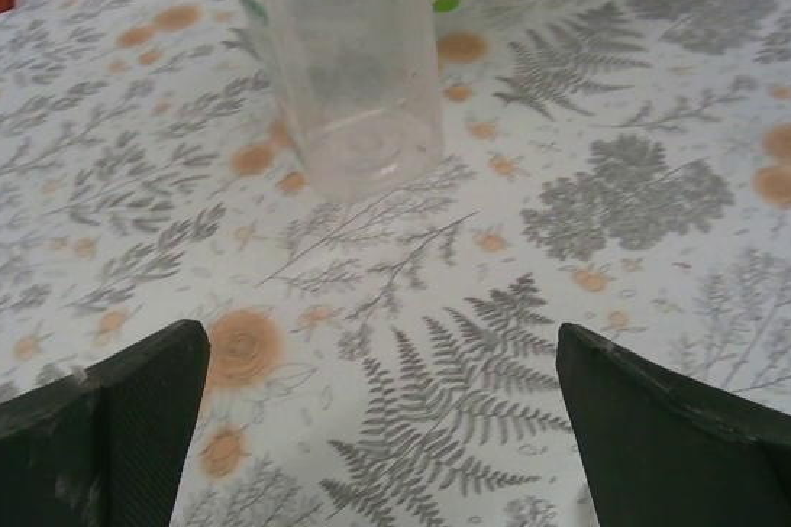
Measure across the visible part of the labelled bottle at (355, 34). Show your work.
Real span ≈ 6.2 cm
Edge pixels: (266, 64), (431, 10)
Apparent span = sqrt((431 - 266)^2 + (64 - 10)^2) = 174 px
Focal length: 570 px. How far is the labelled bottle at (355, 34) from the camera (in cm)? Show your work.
Depth = focal length * real span / apparent span = 570 * 6.2 / 174 = 20.3 cm
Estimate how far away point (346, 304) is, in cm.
31.4
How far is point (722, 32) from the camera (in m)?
0.430
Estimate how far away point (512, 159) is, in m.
0.369
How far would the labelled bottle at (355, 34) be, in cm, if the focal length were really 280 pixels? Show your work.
Depth = focal length * real span / apparent span = 280 * 6.2 / 174 = 10.0 cm
